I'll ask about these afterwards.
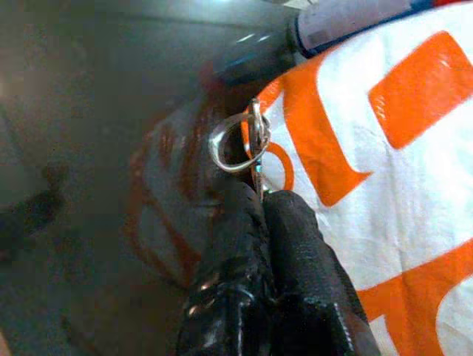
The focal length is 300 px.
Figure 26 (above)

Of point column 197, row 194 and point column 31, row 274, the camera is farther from point column 197, row 194.
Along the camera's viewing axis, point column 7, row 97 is 6.0in out.
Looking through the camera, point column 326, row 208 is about 9.1in away.
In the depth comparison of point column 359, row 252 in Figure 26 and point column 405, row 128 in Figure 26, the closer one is point column 405, row 128 in Figure 26.
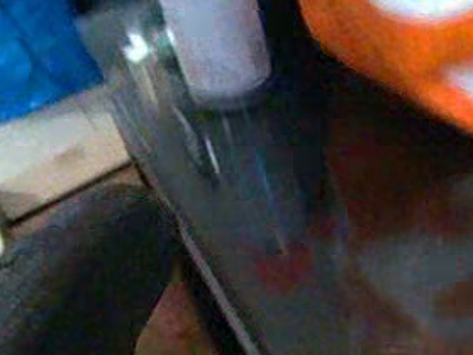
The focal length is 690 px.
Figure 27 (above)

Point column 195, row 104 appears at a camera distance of 18.0in.
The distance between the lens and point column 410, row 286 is 12.3in.
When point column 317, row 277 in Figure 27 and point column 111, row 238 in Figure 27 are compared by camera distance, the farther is point column 317, row 277 in Figure 27.
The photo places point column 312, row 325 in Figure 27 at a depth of 12.3in.
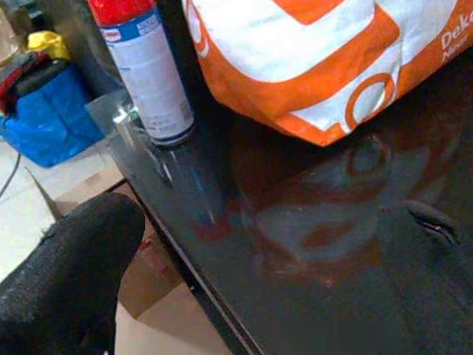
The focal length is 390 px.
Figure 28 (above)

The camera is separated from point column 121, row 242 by 3.5in.
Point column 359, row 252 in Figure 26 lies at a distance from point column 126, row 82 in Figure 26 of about 8.1in.
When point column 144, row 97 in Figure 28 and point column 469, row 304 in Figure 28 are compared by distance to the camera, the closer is point column 469, row 304 in Figure 28.
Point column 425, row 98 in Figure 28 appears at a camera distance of 15.1in.
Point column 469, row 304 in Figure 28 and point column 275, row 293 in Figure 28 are 8.7in apart.
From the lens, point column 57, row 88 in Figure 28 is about 50.5in away.
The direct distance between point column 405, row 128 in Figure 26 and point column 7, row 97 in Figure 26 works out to 9.1in.
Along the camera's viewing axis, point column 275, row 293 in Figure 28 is 10.9in out.
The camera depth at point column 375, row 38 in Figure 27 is 13.8in.
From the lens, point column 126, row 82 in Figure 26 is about 7.8in away.
